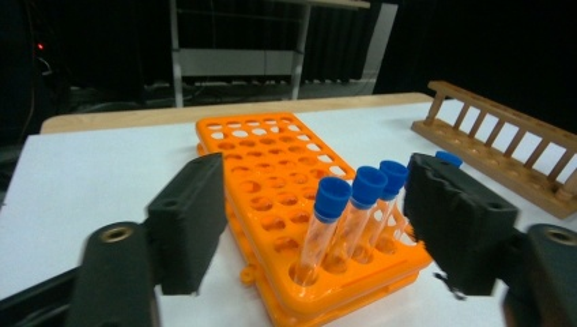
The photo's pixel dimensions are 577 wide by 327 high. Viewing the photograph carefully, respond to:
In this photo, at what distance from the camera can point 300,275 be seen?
7.09 inches

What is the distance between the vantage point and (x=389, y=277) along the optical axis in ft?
0.643

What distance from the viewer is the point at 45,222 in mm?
247

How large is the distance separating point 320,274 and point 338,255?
0.016 meters

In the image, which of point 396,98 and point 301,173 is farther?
point 396,98

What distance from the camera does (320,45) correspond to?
2.394m

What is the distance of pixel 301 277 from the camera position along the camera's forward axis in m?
0.180

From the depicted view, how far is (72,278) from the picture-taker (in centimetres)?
6.0

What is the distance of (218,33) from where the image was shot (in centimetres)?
189.5

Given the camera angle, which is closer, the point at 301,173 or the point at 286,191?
the point at 286,191

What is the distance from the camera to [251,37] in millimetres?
2043

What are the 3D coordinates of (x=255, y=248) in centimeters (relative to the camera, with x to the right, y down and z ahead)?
(-2.3, 5.7, 20.0)

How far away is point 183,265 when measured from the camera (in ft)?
0.232

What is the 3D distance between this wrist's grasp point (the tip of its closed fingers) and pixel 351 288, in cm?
10.2

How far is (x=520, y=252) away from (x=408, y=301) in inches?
7.71

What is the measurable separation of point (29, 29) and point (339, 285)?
146.6 centimetres

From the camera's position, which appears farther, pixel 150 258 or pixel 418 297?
pixel 418 297

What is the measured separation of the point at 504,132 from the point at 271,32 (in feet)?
6.126

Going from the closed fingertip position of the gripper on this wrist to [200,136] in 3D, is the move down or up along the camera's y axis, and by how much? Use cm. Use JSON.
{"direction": "up", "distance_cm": 3.6}

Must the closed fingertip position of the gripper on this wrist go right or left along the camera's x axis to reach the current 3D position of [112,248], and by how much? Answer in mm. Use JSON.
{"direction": "left", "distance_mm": 46}

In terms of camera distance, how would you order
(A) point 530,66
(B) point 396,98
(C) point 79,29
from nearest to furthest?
1. (B) point 396,98
2. (A) point 530,66
3. (C) point 79,29

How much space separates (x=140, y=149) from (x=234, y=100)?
5.830 ft

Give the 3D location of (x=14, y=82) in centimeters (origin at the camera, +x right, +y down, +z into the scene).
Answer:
(-100.7, -29.9, 107.8)

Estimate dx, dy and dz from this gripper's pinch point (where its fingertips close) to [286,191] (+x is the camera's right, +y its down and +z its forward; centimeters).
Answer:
(-1.1, 1.6, 13.5)

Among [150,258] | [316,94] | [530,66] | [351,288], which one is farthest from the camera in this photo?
[316,94]

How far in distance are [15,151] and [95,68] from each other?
63.2 centimetres

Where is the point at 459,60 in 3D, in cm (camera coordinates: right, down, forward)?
(68.3, -41.3, 117.5)
